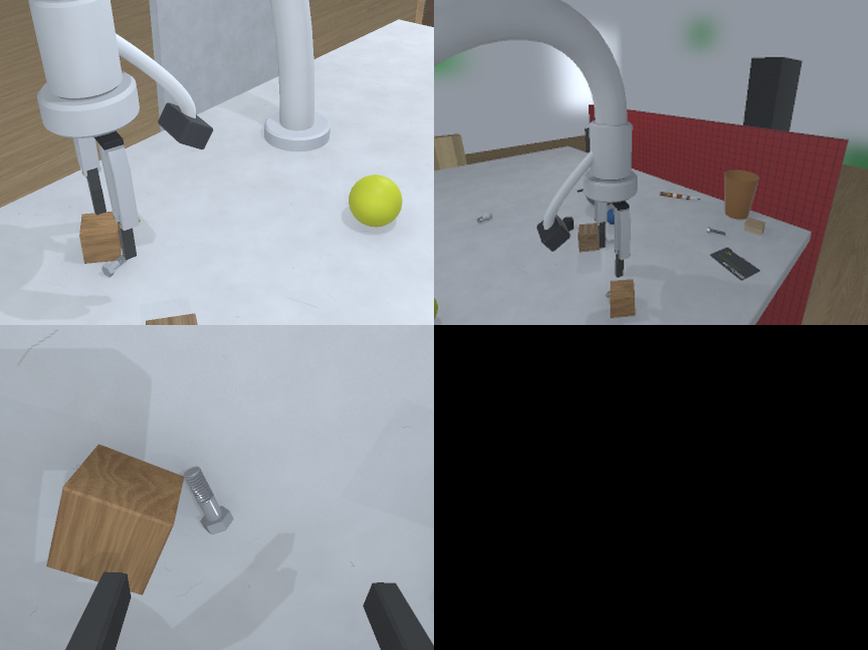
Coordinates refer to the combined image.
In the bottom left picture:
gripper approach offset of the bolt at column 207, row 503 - 0.046 m
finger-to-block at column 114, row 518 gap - 0.050 m
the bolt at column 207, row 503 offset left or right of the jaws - 0.015 m to the left
